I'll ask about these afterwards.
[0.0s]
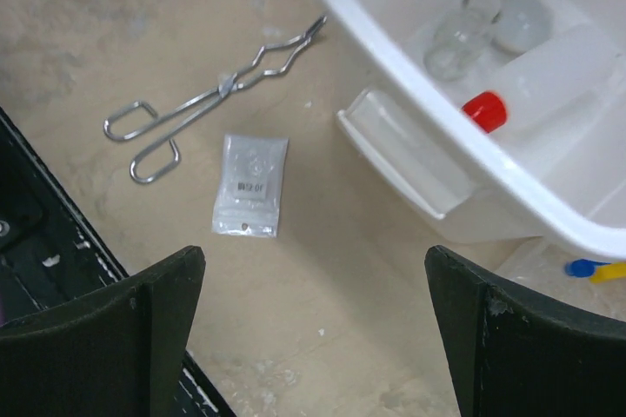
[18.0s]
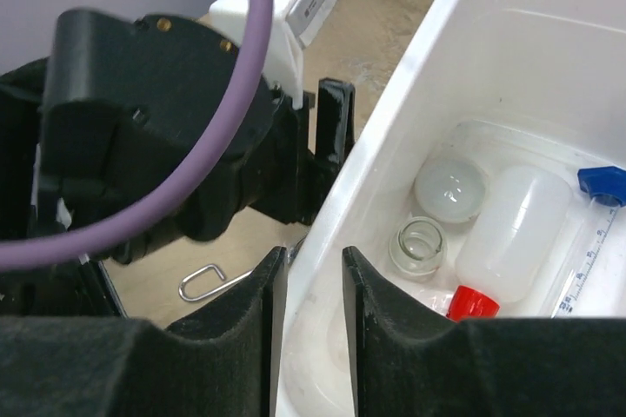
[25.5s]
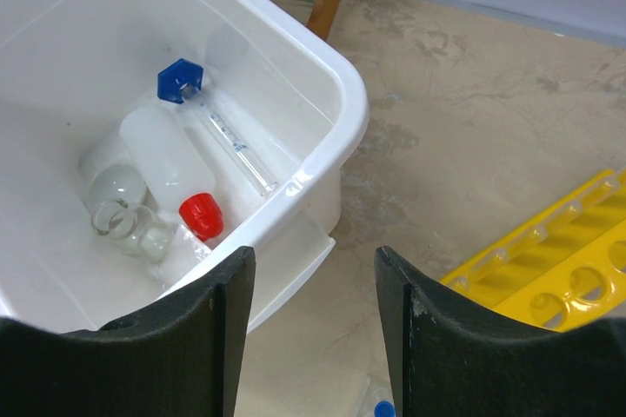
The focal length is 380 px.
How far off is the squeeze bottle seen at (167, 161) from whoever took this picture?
354 mm
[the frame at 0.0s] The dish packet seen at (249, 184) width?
57 mm
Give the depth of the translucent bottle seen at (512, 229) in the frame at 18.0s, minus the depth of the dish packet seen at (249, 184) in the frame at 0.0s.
-46 mm
